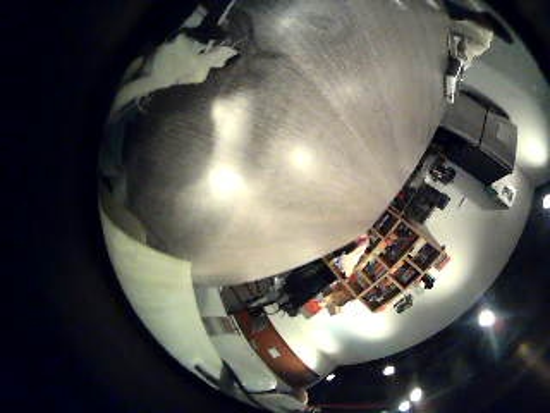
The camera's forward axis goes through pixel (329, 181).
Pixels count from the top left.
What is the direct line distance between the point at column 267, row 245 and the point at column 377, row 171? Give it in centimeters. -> I'd say 22.9 cm.
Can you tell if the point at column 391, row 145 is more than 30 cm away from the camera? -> No.
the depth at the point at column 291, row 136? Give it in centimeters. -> Estimated at 10.2 cm.
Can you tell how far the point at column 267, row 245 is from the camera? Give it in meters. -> Around 0.156 m.
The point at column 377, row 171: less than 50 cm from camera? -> Yes.
